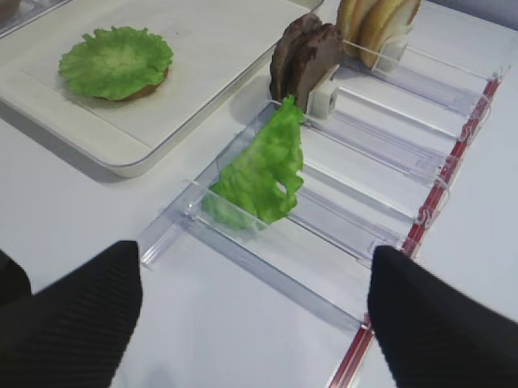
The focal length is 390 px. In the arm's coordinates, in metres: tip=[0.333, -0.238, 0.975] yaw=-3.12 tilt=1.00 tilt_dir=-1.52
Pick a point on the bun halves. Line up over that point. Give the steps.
Bun halves: at (376, 20)
Going straight down, the gripper lands at: (269, 372)
Error right in the picture: about 0.110 m
Error up in the picture: about 0.302 m
Picture right, in the arm's axes = (cos(yaw), sin(yaw)) = (cos(-3.12), sin(-3.12)) = (-1.000, -0.022)
Picture up, in the arm's axes = (-sin(yaw), cos(yaw)) = (0.022, -1.000)
Move = error right * picture right + error up * picture up = 0.110 * (-1.000, -0.022) + 0.302 * (0.022, -1.000) = (-0.103, -0.304) m
New position = tip + move = (0.333, -0.238) + (-0.103, -0.304) = (0.230, -0.542) m
Distance to move = sqrt((-0.103)^2 + (-0.304)^2) = 0.321 m
Lined up already (within 0.02 m)? 0.321 >= 0.02, so no
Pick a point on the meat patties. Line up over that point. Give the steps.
Meat patties: at (306, 58)
Going straight down, the gripper lands at: (269, 372)
Error right in the picture: about 0.035 m
Error up in the picture: about 0.227 m
Picture right, in the arm's axes = (cos(yaw), sin(yaw)) = (cos(-3.12), sin(-3.12)) = (-1.000, -0.022)
Picture up, in the arm's axes = (-sin(yaw), cos(yaw)) = (0.022, -1.000)
Move = error right * picture right + error up * picture up = 0.035 * (-1.000, -0.022) + 0.227 * (0.022, -1.000) = (-0.030, -0.228) m
New position = tip + move = (0.333, -0.238) + (-0.030, -0.228) = (0.303, -0.466) m
Distance to move = sqrt((-0.030)^2 + (-0.228)^2) = 0.230 m
Lined up already (within 0.02 m)? 0.230 >= 0.02, so no
